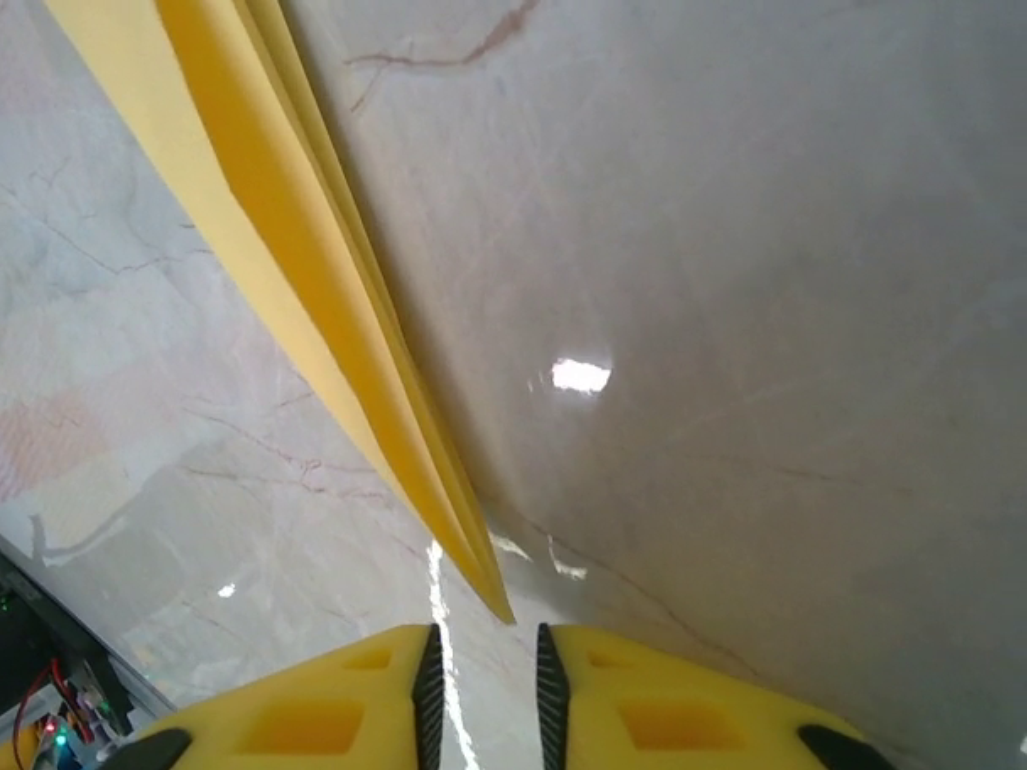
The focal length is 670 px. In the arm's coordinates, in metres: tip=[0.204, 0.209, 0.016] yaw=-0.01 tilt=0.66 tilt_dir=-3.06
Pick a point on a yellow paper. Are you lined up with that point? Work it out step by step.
Yellow paper: pixel (203, 76)
Going straight down, the gripper lands at: (519, 625)
Offset right in the picture ≈ -0.047 m
Offset up in the picture ≈ 0.072 m
Picture right, in the arm's axes = (cos(yaw), sin(yaw)) = (cos(-0.01), sin(-0.01)) = (1.000, -0.010)
Picture up, in the arm's axes = (-sin(yaw), cos(yaw)) = (0.010, 1.000)
Move = offset right × picture right + offset up × picture up = -0.047 × (1.000, -0.010) + 0.072 × (0.010, 1.000) = (-0.046, 0.072) m
Target = tip + move = (0.204, 0.209) + (-0.046, 0.072) = (0.158, 0.281) m
Length of the move = √((-0.046)² + 0.072²) = 0.085 m
Lined up (within 0.02 m)? 0.085 ≥ 0.02, so no
